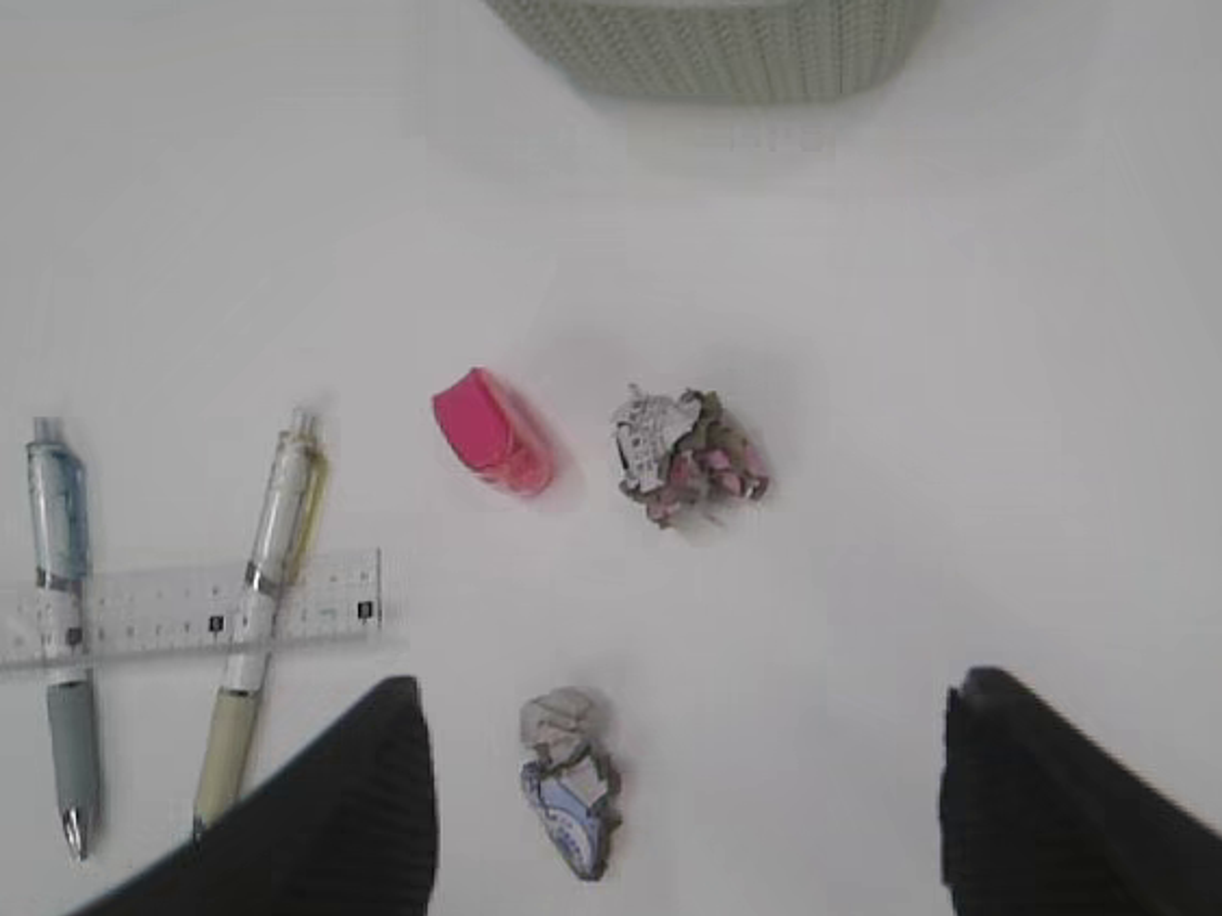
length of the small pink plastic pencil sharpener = 4.2 cm
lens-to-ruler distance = 34.1 cm
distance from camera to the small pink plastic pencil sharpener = 30.5 cm
